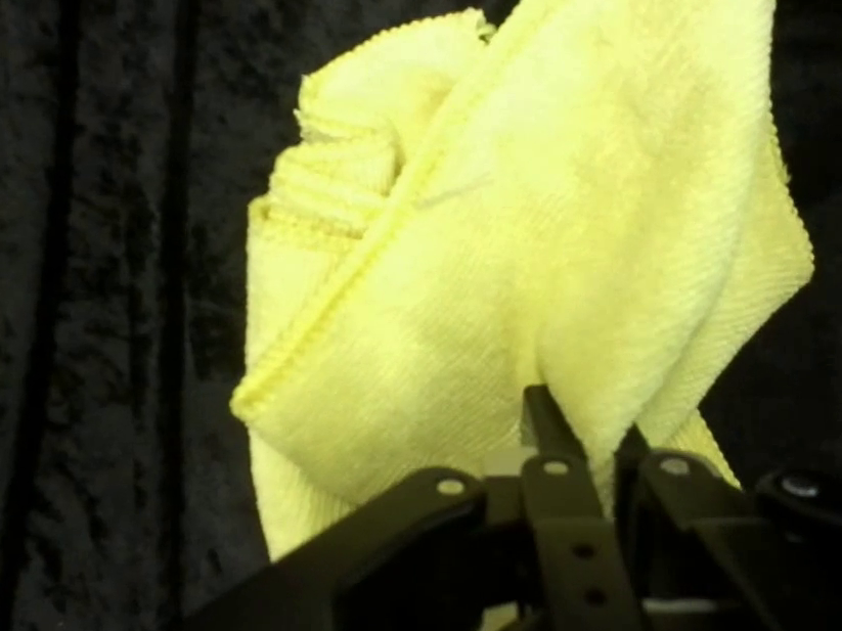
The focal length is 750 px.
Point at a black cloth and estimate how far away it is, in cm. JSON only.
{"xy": [36, 123], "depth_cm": 20.6}
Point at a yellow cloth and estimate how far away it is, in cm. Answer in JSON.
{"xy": [527, 225], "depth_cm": 15.5}
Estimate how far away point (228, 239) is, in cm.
20.7
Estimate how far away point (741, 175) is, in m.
0.132
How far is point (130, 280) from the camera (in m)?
0.211
